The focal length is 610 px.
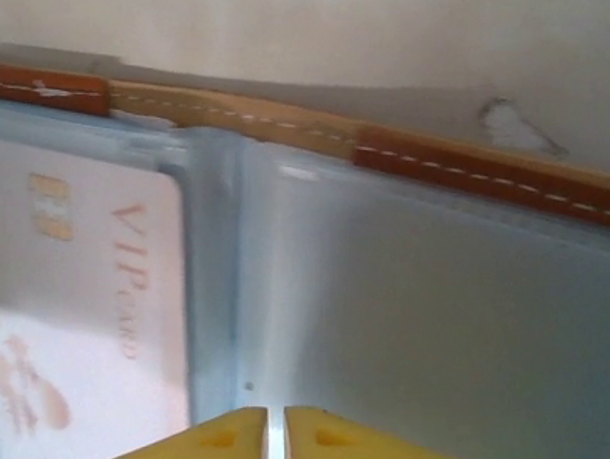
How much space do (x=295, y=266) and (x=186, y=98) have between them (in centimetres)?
3.2

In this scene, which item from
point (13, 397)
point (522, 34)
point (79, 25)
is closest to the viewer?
point (522, 34)

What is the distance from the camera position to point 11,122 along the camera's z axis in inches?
4.09

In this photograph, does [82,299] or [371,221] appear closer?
[371,221]

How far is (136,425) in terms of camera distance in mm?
118

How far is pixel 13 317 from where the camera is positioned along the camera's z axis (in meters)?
0.121

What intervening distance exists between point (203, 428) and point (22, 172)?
5.8 cm

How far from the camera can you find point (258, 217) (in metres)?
0.097

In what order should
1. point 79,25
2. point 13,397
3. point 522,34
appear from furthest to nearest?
point 13,397 > point 79,25 > point 522,34

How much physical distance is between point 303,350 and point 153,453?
0.113 ft

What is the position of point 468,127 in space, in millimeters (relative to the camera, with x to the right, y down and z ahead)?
(22, -14, 84)

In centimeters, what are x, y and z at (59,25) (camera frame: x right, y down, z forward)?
(-4.2, -3.5, 10.1)

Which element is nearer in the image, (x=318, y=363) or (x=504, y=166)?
(x=504, y=166)

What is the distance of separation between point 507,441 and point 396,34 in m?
0.063

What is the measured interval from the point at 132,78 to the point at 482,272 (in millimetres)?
64

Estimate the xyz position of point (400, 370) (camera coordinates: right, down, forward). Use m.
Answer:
(0.015, 0.022, 0.097)

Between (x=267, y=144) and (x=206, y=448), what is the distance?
0.147 feet

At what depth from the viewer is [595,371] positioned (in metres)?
0.086

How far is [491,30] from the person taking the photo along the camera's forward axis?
78 millimetres

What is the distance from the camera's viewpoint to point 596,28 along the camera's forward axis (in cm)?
7.4

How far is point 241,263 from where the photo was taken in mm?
102

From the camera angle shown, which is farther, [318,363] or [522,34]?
[318,363]

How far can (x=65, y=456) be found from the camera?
131 mm
